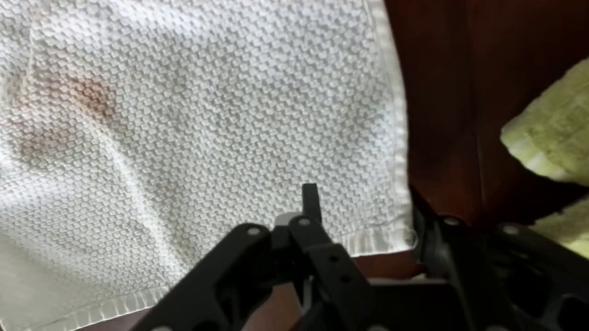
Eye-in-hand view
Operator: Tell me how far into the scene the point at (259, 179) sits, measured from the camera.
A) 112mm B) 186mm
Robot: B)
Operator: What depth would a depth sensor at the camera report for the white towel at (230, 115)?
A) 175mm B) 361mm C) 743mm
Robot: A)
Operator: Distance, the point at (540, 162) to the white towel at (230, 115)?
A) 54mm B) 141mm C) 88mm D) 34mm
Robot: B)
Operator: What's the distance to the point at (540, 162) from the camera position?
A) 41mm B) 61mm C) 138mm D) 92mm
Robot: C)
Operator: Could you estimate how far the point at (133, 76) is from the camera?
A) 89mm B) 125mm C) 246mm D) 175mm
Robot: D)
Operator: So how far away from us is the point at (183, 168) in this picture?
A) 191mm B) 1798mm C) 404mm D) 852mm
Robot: A)
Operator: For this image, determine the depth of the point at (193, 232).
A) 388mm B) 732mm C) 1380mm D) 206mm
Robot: D)
